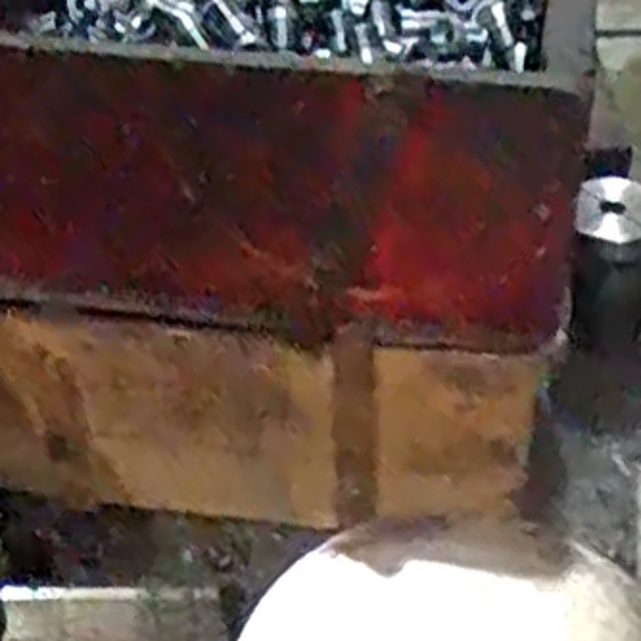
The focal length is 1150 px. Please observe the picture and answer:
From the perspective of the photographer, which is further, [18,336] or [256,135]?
[18,336]

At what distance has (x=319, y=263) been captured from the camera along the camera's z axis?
1.855 ft

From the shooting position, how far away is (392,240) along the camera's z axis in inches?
21.81

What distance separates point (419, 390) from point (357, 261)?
85 mm

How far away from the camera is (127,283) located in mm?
581

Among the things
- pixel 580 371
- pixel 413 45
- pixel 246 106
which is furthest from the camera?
pixel 580 371

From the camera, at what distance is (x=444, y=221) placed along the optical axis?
54.3 cm

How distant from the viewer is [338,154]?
0.529m

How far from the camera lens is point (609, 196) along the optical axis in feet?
2.438

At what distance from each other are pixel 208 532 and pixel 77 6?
1.093 feet

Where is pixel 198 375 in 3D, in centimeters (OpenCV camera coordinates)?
(-6.6, 3.0, 62.7)

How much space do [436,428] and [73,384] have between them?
20.1 centimetres

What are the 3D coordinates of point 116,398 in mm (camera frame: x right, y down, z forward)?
(-114, 43, 644)

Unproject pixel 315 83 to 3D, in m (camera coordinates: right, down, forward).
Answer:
(-0.002, -0.105, 0.505)

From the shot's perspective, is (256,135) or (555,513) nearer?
(256,135)

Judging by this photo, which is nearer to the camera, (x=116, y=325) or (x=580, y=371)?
(x=116, y=325)

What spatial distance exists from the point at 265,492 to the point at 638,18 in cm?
43.3

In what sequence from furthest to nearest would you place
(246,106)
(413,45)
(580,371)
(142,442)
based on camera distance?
(580,371) → (142,442) → (413,45) → (246,106)

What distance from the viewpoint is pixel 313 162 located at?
531 mm

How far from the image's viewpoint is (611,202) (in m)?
0.748

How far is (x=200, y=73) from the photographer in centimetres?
50.0

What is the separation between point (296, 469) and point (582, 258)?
24.2 cm

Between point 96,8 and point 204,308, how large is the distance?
0.205m
